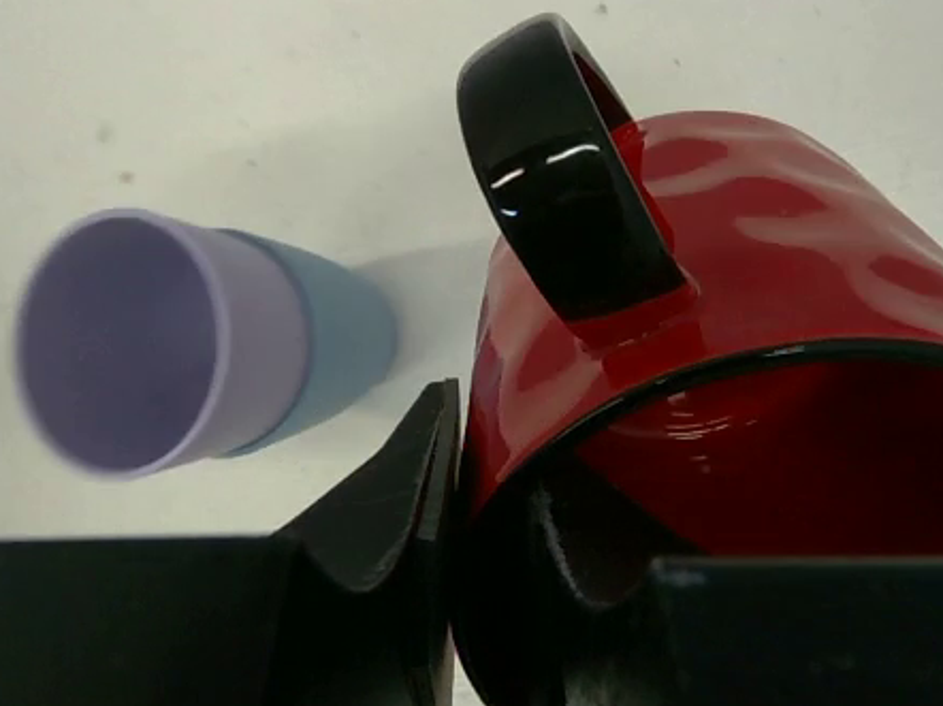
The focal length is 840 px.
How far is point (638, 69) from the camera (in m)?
0.364
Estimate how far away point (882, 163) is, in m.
0.337
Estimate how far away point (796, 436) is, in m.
0.162
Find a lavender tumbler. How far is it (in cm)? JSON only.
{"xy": [176, 340], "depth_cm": 29.6}
